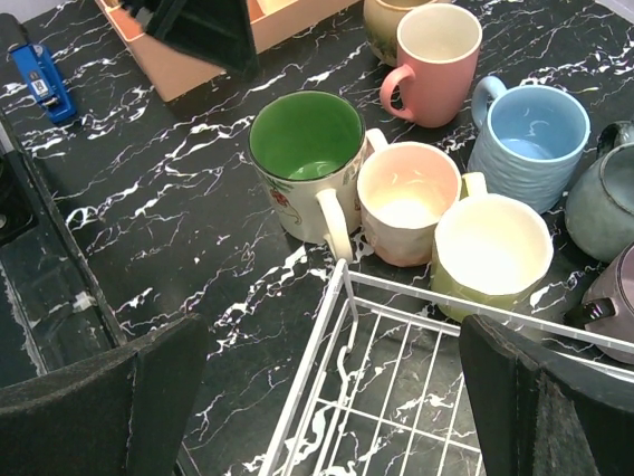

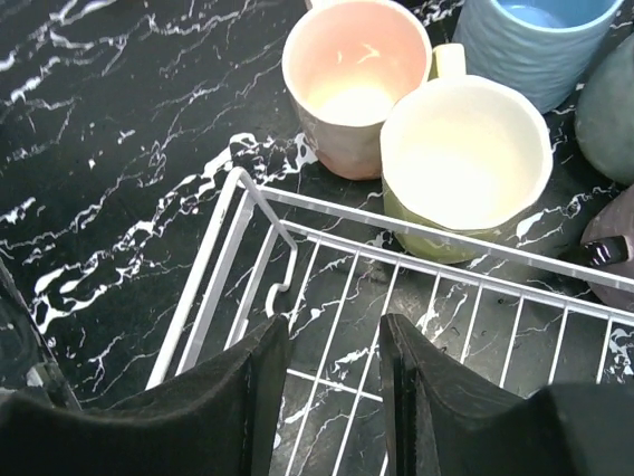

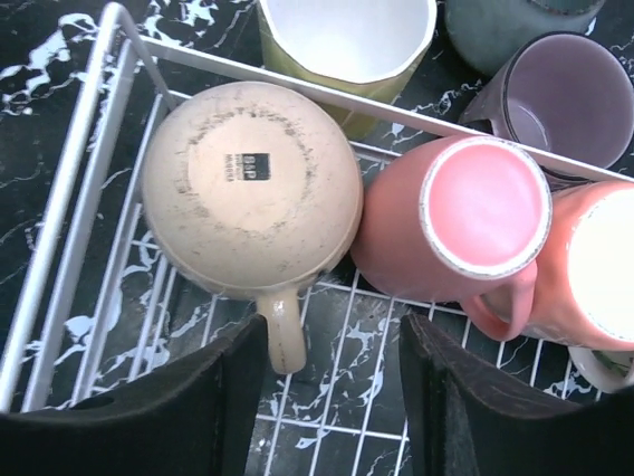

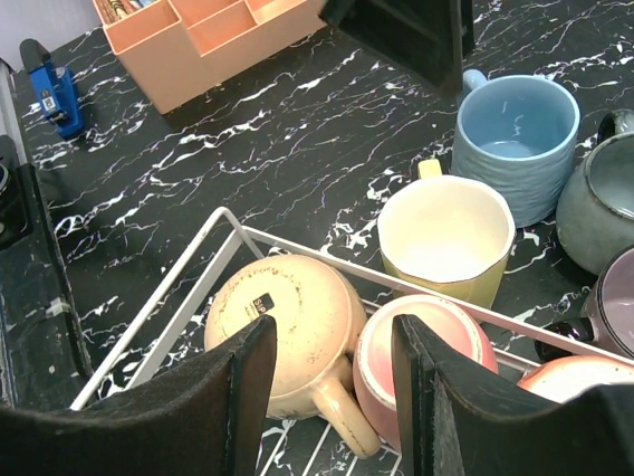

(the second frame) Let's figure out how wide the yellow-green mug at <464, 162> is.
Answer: 84mm
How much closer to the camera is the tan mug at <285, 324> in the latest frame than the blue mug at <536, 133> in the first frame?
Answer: 196mm
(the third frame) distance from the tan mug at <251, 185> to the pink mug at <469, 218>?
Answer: 88mm
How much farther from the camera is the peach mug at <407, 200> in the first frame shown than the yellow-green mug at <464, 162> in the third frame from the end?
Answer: 209mm
